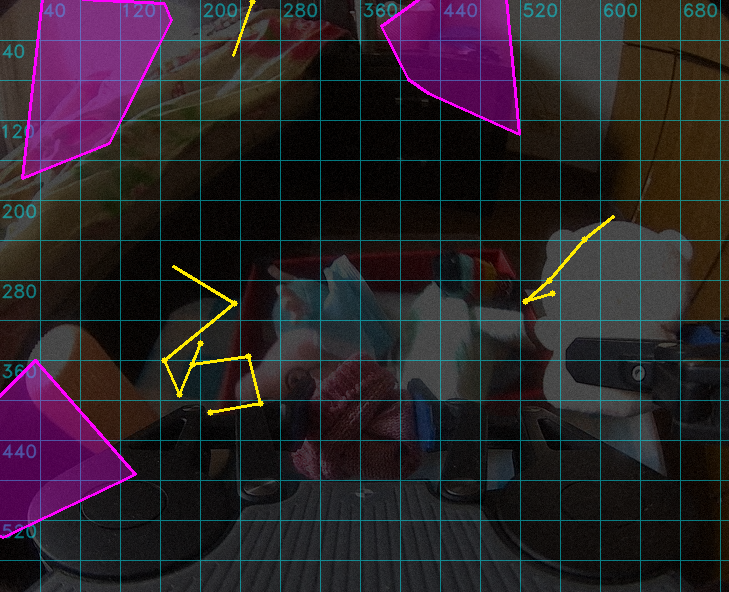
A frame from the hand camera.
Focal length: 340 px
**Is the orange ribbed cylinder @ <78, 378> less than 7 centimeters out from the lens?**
nope

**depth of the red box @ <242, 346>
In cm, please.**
about 29.5 centimeters

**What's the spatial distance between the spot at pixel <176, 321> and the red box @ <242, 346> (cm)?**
about 16.3 centimeters

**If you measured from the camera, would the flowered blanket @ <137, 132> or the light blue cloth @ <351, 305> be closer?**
the light blue cloth

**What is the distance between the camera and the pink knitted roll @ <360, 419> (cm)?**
about 12.0 centimeters

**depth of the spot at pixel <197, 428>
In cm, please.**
about 8.2 centimeters

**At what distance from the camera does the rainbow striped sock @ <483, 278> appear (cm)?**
about 29.6 centimeters

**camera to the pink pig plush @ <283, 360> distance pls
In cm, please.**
about 26.5 centimeters

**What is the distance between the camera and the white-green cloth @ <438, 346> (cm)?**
about 25.2 centimeters

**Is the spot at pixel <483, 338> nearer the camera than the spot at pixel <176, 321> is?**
yep

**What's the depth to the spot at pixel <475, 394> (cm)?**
about 23.4 centimeters

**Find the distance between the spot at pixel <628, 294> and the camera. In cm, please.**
about 10.7 centimeters

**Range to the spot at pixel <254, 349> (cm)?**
about 31.6 centimeters

